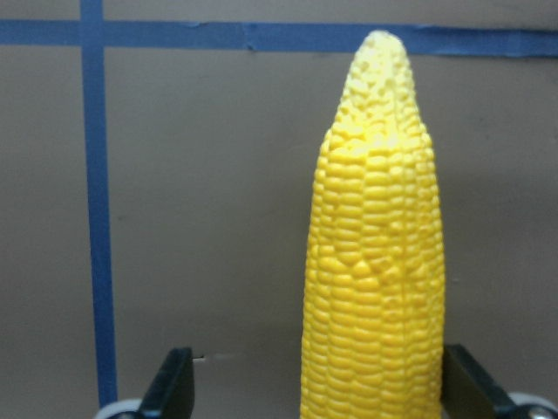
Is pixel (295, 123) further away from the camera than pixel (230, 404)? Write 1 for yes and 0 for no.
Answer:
0
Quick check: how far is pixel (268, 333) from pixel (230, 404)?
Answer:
About 1.7 in apart.
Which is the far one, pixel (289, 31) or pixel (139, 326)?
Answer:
The farther one is pixel (139, 326).
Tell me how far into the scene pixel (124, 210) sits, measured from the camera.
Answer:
Around 6.9 in.
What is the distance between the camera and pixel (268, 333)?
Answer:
It's about 7.0 in away.
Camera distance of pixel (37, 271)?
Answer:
Estimated at 7.4 in.
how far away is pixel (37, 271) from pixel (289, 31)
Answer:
About 6.2 in.
